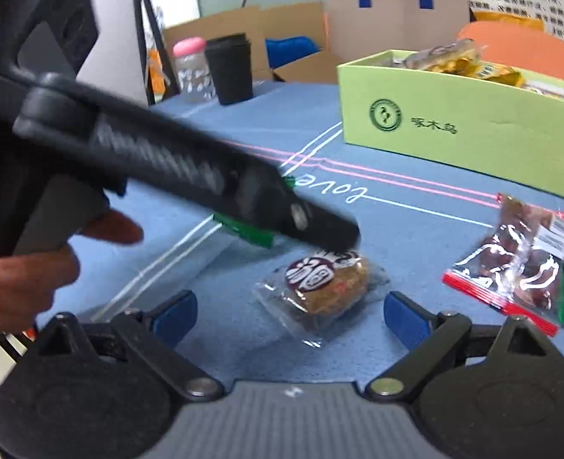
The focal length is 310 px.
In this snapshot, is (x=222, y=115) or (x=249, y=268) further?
(x=222, y=115)

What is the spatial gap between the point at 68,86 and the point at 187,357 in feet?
0.48

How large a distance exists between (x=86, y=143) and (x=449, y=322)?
11.4 centimetres

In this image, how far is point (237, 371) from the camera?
0.500ft

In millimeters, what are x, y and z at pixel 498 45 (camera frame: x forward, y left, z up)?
(510, -499, 425)

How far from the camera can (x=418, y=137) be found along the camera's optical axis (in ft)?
0.93

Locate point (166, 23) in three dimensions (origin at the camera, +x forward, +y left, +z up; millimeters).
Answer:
(1586, 745, 1286)

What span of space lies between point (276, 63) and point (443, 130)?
796mm

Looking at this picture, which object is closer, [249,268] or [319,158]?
[249,268]

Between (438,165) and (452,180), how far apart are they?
2.9cm

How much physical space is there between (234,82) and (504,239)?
1.617 ft

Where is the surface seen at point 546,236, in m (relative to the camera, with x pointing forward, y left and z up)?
(0.150, -0.168, -0.006)

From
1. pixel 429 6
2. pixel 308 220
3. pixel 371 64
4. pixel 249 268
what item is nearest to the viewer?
pixel 308 220

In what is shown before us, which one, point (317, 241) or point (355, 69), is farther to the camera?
point (355, 69)

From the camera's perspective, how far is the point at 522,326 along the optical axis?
0.07 metres

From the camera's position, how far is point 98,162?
0.228 ft

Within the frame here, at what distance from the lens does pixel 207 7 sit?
1349 mm

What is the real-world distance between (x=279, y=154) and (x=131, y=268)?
7.84 inches

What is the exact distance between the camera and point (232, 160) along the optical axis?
8.0 cm

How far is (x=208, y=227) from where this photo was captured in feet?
0.84

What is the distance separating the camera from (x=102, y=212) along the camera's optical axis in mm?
127

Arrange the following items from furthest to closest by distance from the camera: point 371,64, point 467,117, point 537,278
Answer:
point 371,64 > point 467,117 > point 537,278

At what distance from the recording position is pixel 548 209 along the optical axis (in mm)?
205
